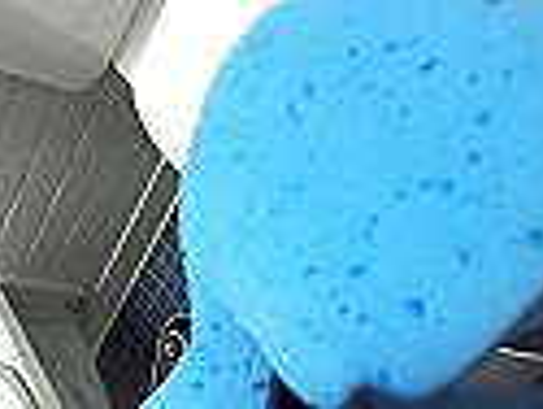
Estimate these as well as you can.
Operator: How much greater is the camera distance to the surface at column 102, row 141 than to the surface at column 80, row 45?
A: 32 cm B: 48 cm
Robot: A: 32 cm
Operator: Range to the surface at column 62, row 58?
A: 27 cm B: 13 cm C: 57 cm
Robot: C: 57 cm
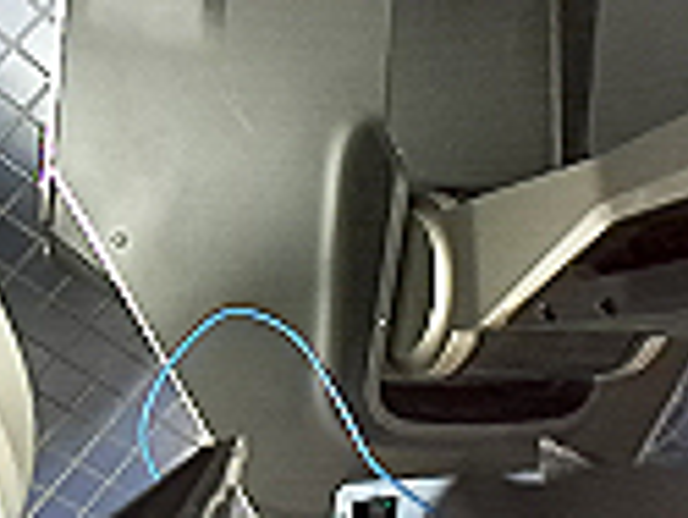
Operator: Range to the surface at column 184, row 123?
A: 59 cm B: 33 cm C: 11 cm D: 19 cm
Robot: B: 33 cm
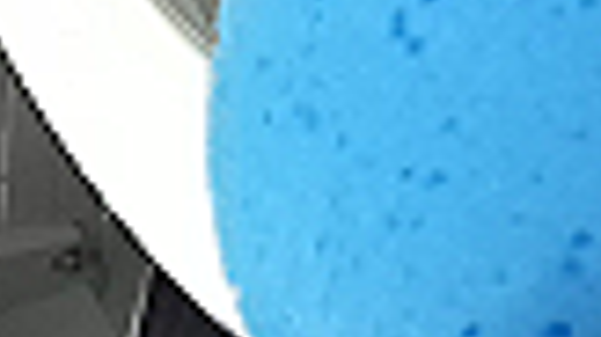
Operator: Range to the surface at column 208, row 333?
A: 40 cm B: 25 cm C: 66 cm D: 109 cm
Robot: D: 109 cm
